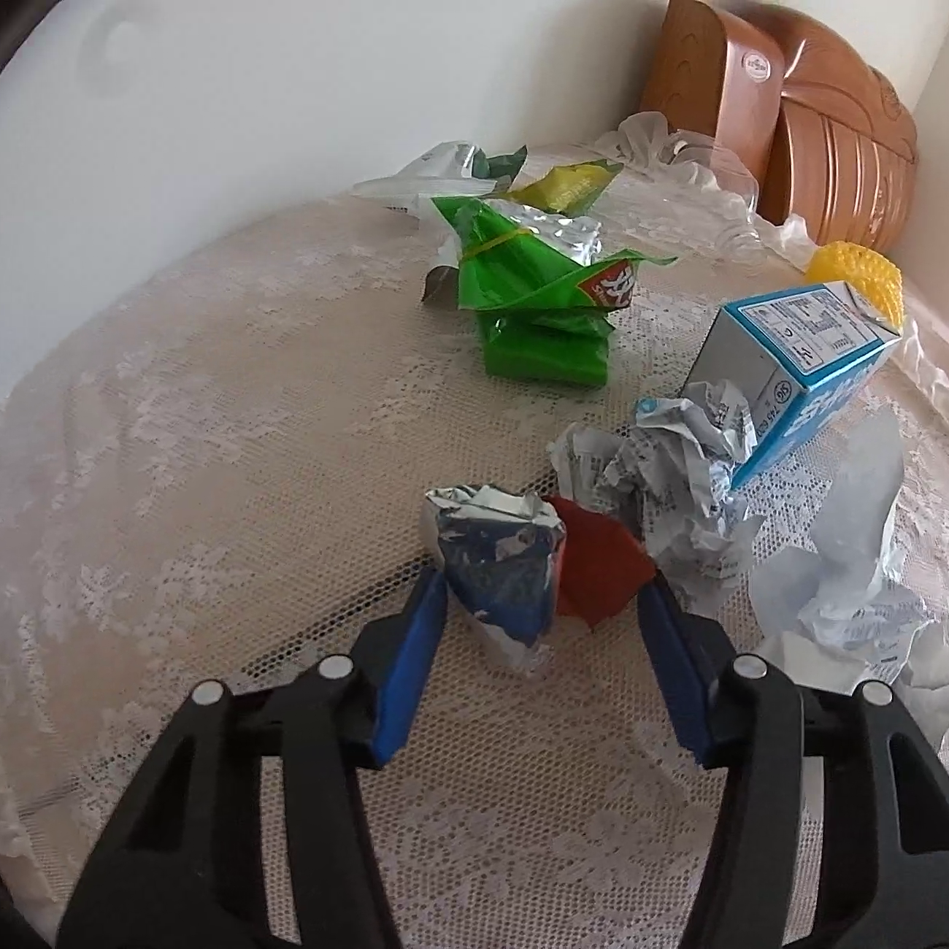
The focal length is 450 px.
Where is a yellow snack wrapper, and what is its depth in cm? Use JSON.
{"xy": [858, 265], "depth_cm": 21.1}
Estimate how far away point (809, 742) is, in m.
0.061
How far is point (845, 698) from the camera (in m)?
0.065
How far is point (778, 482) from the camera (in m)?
0.172
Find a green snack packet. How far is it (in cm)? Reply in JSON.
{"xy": [521, 344], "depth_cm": 16.2}
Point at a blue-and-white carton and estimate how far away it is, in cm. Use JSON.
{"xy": [797, 350], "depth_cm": 12.1}
